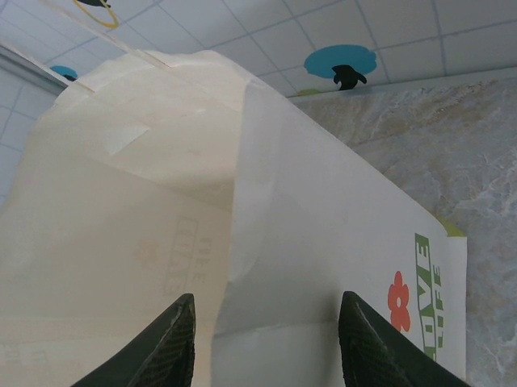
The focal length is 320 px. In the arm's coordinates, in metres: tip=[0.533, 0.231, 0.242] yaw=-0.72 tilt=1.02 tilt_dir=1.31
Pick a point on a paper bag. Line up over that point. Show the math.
Paper bag: pixel (250, 191)
Spot straight below the gripper: (268, 309)
Offset right in the picture ≈ 0.011 m (measured in the arm's xy plane; from this camera angle, the point appears left of the landing spot)
Offset up in the picture ≈ 0.027 m
Picture right, in the arm's axes = (cos(yaw), sin(yaw)) = (cos(-0.72), sin(-0.72)) = (0.752, -0.659)
Picture up, in the arm's axes = (-sin(yaw), cos(yaw)) = (0.659, 0.752)
Move = offset right × picture right + offset up × picture up = 0.011 × (0.752, -0.659) + 0.027 × (0.659, 0.752) = (0.026, 0.013) m
Target = tip + move = (0.533, 0.231) + (0.026, 0.013) = (0.559, 0.244) m
Length of the move = √(0.026² + 0.013²) = 0.029 m
Lined up before the move (within 0.02 m)? 0.029 ≥ 0.02, so no
